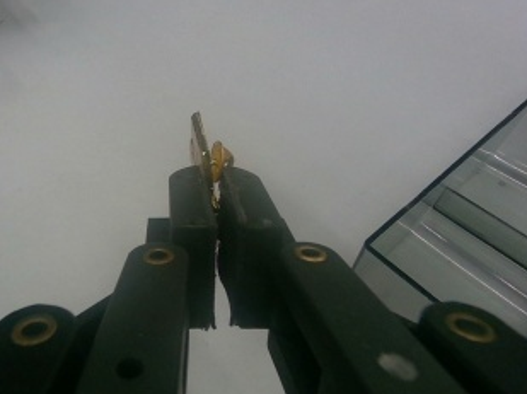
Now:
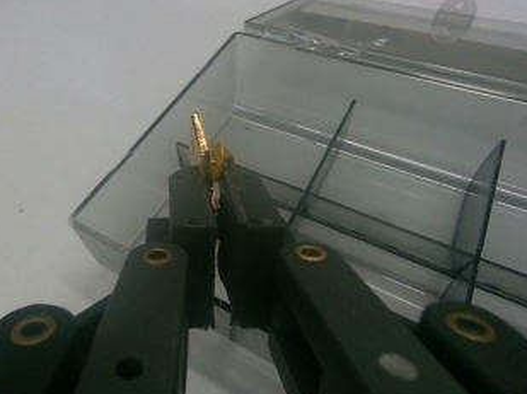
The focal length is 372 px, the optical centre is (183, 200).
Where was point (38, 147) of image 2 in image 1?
[271, 142]
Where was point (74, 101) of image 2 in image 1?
[307, 104]
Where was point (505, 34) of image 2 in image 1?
out of view
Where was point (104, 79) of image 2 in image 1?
[340, 89]
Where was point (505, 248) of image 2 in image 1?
out of view
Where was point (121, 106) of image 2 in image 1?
[357, 122]
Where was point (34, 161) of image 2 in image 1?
[267, 155]
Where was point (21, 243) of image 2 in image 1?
hidden
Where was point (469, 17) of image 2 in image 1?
out of view
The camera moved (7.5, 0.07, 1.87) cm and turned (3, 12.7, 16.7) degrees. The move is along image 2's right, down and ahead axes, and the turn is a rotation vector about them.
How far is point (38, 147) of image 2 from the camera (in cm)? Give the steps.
Match in image 1: (271, 142)
Lens distortion: small
Corrected for the turn = (271, 142) rotated by (-3, -12.7, -16.7) degrees = (171, 152)
Disparity in x = 171 - 38 = 133 px
Pixels from centre = 171 - 183 = -12 px
Depth = (focal length · move right - pixels from centre · move ahead) / disparity = (372 · 7.5 - (-12) · 1.87) / 133 = (2790 - (-22.44)) / 133 = 2812.44 / 133 = 21.1 cm
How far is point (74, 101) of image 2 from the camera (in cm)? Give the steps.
Match in image 1: (307, 104)
Lens distortion: small
Corrected for the turn = (307, 104) rotated by (-3, -12.7, -16.7) degrees = (193, 109)
Disparity in x = 193 - 74 = 119 px
Pixels from centre = 193 - 183 = 10 px
Depth = (focal length · move right - pixels from centre · move ahead) / disparity = (372 · 7.5 - 10 · 1.87) / 119 = (2790 - 18.7) / 119 = 2771.3 / 119 = 23.3 cm
